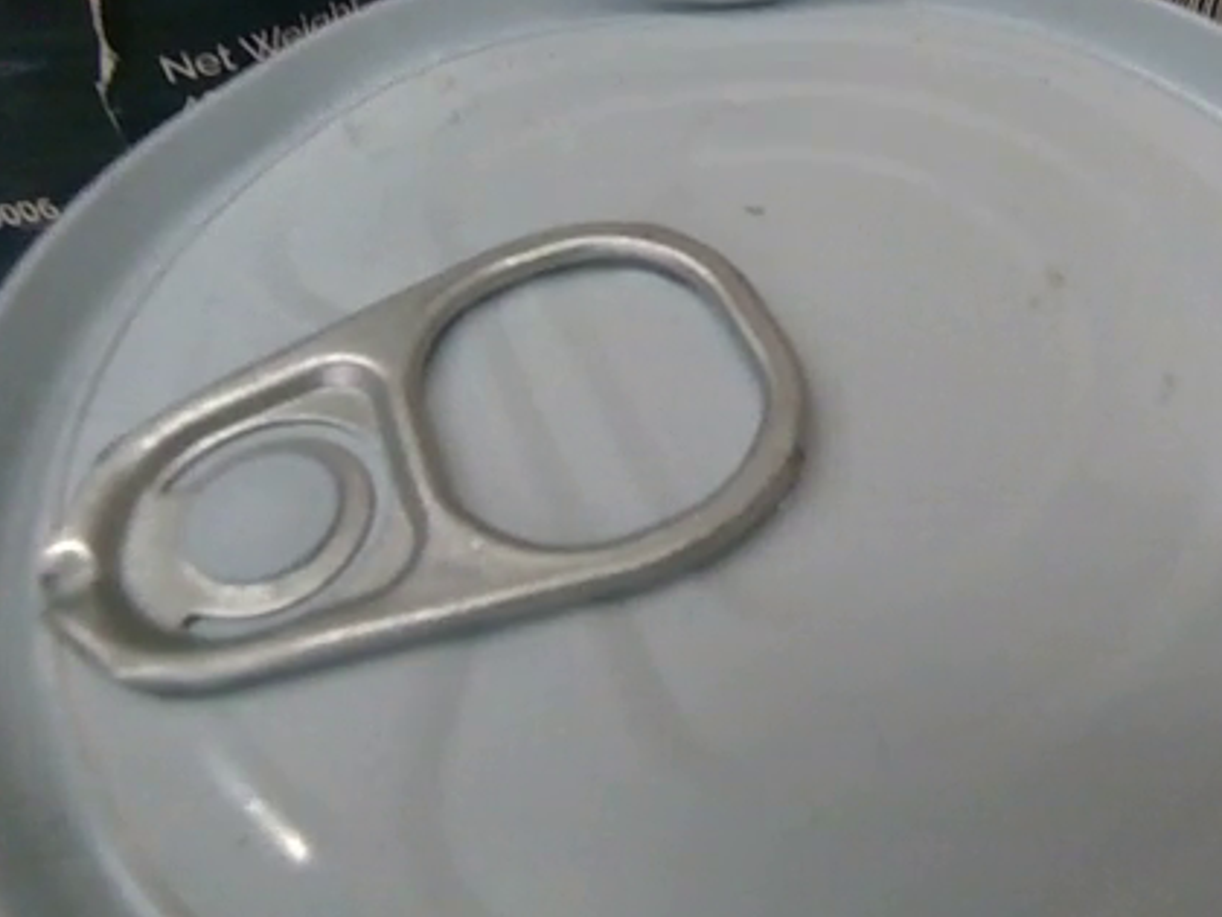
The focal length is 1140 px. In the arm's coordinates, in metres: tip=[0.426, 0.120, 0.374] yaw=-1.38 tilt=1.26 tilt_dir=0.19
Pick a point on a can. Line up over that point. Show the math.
Can: pixel (766, 496)
Where the gripper would land: (788, 749)
Gap right in the image ≈ 0.000 m
Gap up in the image ≈ 0.003 m
Image right, in the arm's axes = (cos(yaw), sin(yaw)) = (cos(-1.38), sin(-1.38)) = (0.190, -0.982)
Image up, in the arm's axes = (-sin(yaw), cos(yaw)) = (0.982, 0.190)
Move = gap right * image right + gap up * image up = 0.000 * (0.190, -0.982) + 0.003 * (0.982, 0.190) = (0.003, 0.001) m
New position = tip + move = (0.426, 0.120) + (0.003, 0.001) = (0.429, 0.121) m
Distance to move = sqrt(0.003^2 + 0.001^2) = 0.003 m
Already lined up (within 0.02 m)? 0.003 < 0.02, so yes
